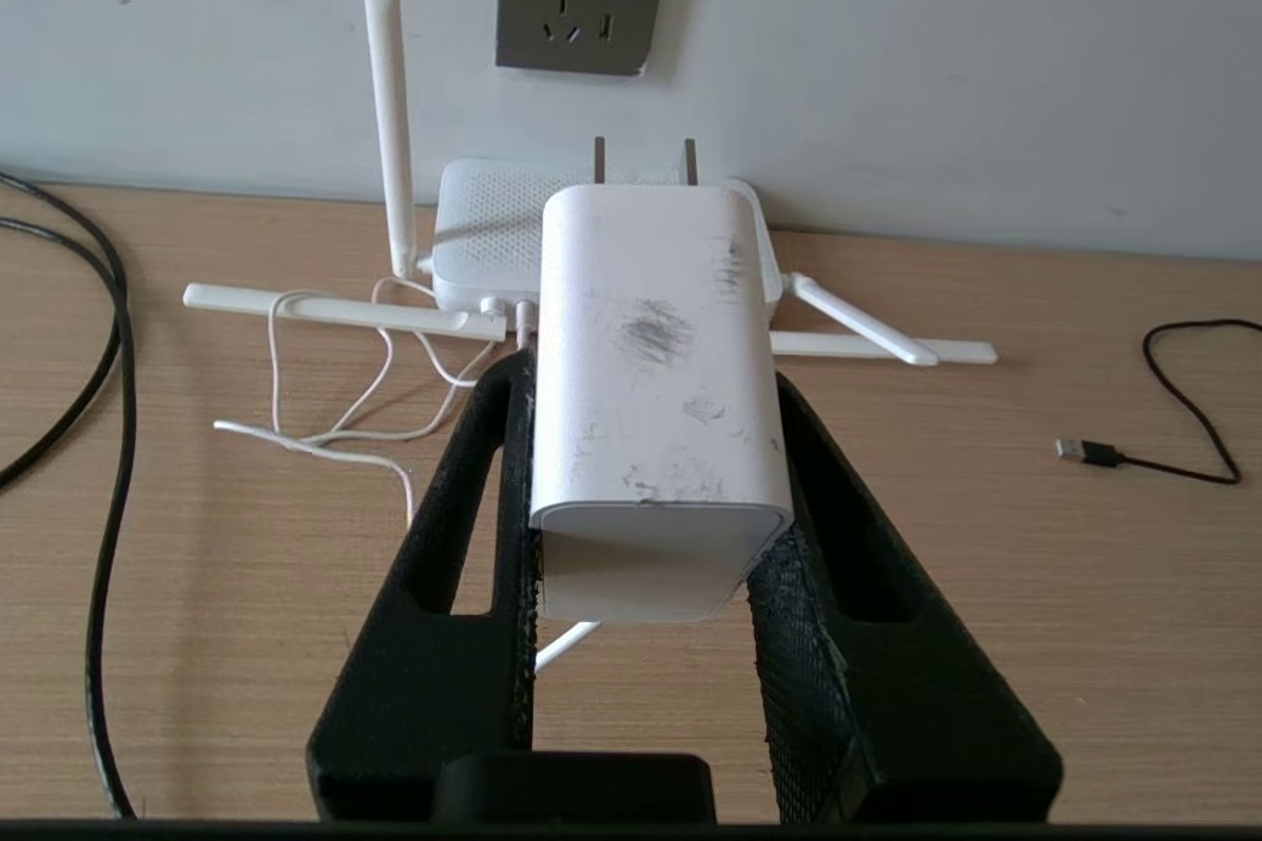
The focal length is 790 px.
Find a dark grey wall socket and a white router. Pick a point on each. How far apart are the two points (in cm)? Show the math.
Dark grey wall socket: at (579, 17), depth ≈ 43.1 cm
White router: at (487, 241), depth ≈ 46.4 cm
Offset in the image plane ≈ 12.8 cm
Depth offset = 46.4 − 43.1 = 3.3 cm
Distance = √(offset in the image plane² + depth offset²) = √(12.8² + 3.3²) = 13.2 cm
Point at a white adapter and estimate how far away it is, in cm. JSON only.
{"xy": [656, 366], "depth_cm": 8.3}
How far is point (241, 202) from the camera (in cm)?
51.4
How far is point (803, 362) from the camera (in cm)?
45.8
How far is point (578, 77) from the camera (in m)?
0.46
